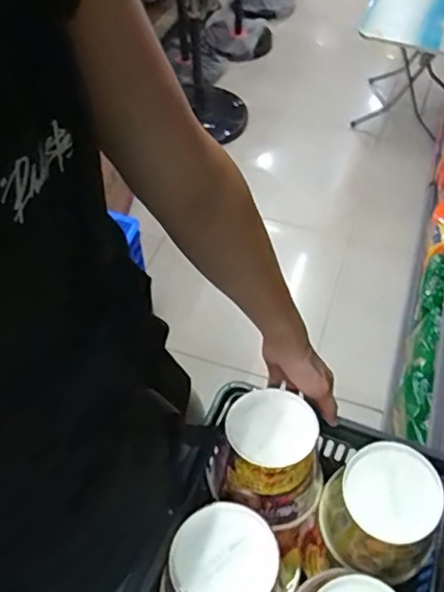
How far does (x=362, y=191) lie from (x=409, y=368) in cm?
126.9

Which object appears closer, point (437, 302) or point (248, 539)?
point (248, 539)

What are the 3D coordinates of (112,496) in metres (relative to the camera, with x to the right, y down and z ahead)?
(-0.084, 0.155, 0.445)

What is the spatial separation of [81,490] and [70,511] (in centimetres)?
1.6

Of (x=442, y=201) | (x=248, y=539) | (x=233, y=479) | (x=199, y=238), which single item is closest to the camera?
(x=199, y=238)

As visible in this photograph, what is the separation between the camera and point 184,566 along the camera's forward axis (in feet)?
1.771

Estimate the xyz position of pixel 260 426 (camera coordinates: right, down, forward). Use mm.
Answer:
(43, 146, 635)

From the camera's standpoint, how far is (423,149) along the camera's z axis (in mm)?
2214

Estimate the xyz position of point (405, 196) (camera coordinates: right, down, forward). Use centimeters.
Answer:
(74.7, -40.3, 223.6)

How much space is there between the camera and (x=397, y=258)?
2.168 meters

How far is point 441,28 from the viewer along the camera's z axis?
1886mm

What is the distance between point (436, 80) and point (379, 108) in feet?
0.900

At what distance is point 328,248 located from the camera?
2221mm

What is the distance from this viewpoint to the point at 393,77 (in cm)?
237.6

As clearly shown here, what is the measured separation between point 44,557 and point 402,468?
0.368 meters

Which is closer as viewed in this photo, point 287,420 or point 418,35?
point 287,420

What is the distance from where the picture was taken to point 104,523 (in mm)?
450

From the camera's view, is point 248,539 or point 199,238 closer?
point 199,238

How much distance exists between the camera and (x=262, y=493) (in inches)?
24.06

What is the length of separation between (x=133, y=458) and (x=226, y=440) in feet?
0.605

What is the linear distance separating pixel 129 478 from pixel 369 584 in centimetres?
25.2

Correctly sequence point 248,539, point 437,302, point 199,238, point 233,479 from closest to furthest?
1. point 199,238
2. point 248,539
3. point 233,479
4. point 437,302

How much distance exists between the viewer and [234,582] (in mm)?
532
